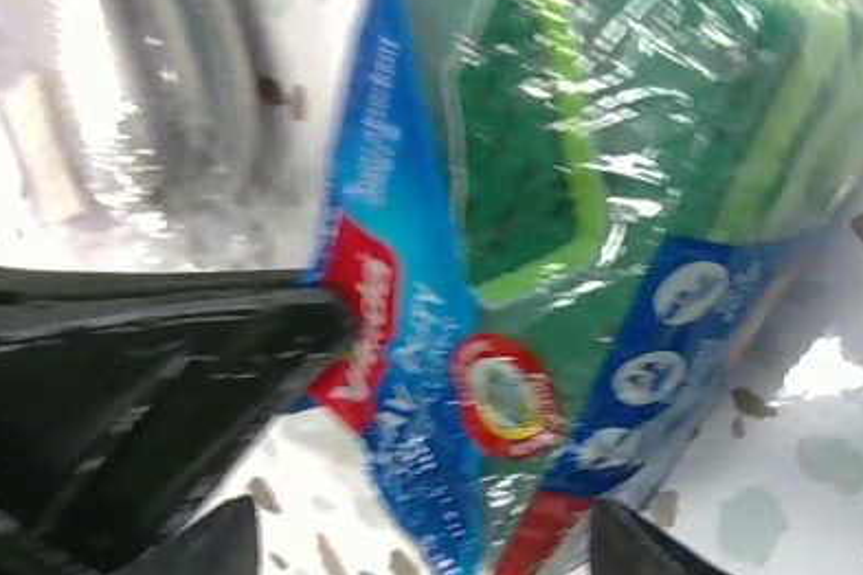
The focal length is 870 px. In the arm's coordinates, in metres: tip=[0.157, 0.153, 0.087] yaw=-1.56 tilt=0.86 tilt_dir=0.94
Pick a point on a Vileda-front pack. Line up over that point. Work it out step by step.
Vileda-front pack: at (620, 102)
Going straight down, the gripper lands at: (493, 482)
Error right in the picture ~ 0.023 m
Error up in the picture ~ 0.069 m
Picture right, in the arm's axes = (cos(yaw), sin(yaw)) = (cos(-1.56), sin(-1.56)) = (0.011, -1.000)
Picture up, in the arm's axes = (-sin(yaw), cos(yaw)) = (1.000, 0.011)
Move = error right * picture right + error up * picture up = 0.023 * (0.011, -1.000) + 0.069 * (1.000, 0.011) = (0.069, -0.022) m
Target = tip + move = (0.157, 0.153) + (0.069, -0.022) = (0.226, 0.131) m
Distance to move = sqrt(0.069**2 + (-0.022)**2) = 0.072 m
Already lined up (within 0.02 m)? 0.072 >= 0.02, so no
